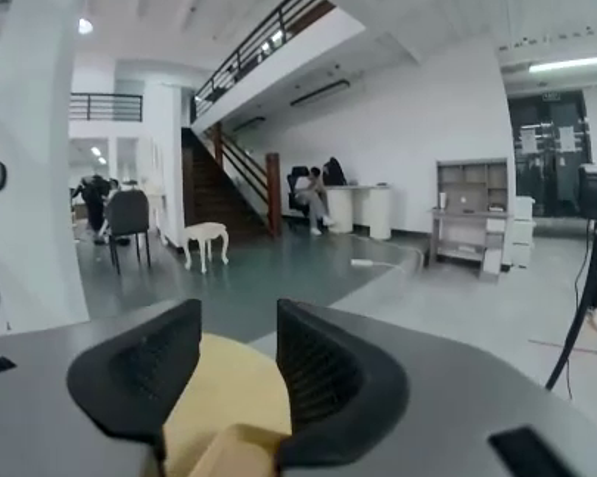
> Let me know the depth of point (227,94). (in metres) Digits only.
4.241
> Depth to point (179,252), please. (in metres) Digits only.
2.743
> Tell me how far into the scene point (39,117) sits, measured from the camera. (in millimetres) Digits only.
288
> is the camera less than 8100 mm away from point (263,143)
yes
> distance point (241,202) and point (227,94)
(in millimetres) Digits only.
2603
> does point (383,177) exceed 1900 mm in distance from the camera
yes
